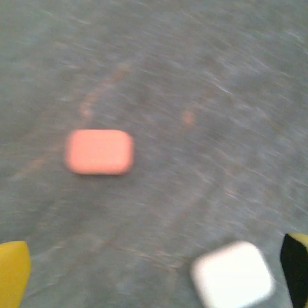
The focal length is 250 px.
Find the depth of the pink case @ (100, 152).
Answer: 234 mm
What's the depth of the bench @ (236, 96) in this frame?
Answer: 295 mm
How far is the white case @ (231, 275) from where the picture was taken?
Answer: 195 mm
